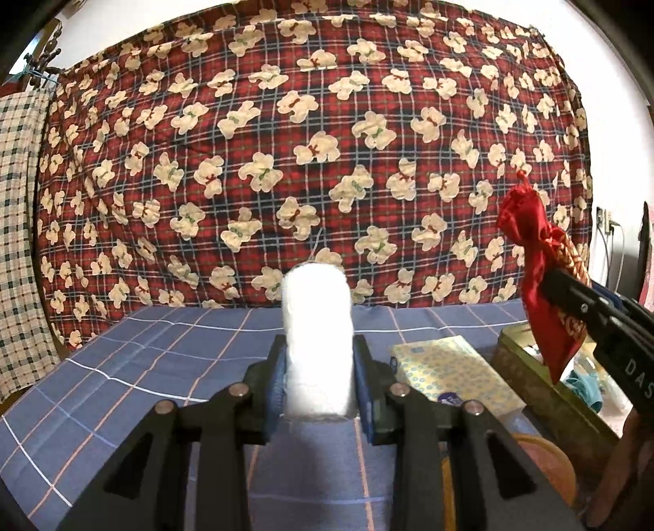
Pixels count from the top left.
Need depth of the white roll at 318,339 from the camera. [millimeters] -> I'd estimate 106 mm.
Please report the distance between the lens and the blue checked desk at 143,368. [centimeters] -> Approximately 26.2 cm.
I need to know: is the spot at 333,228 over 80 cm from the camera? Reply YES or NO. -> NO
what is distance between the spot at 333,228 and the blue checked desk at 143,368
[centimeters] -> About 37.3 cm, straight-line.
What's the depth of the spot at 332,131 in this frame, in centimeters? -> Around 37.0 cm.
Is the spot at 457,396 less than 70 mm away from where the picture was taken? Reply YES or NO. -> NO
